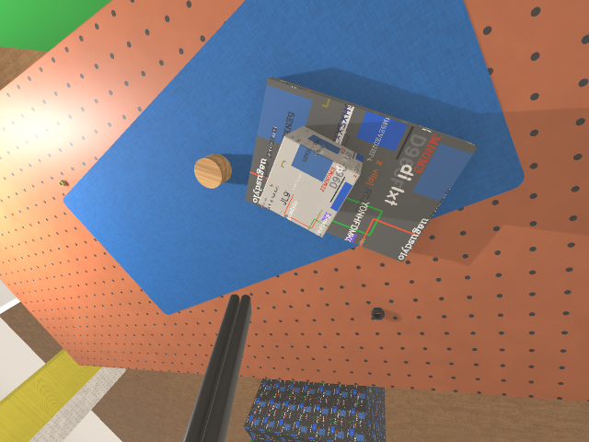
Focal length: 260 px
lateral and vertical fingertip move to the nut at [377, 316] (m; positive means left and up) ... -0.143, -0.218
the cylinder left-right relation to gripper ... left
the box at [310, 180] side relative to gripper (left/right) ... right
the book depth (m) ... 0.262
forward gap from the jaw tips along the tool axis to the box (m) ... 0.133
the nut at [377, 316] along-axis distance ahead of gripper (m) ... 0.191
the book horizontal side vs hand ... right
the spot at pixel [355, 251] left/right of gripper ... right
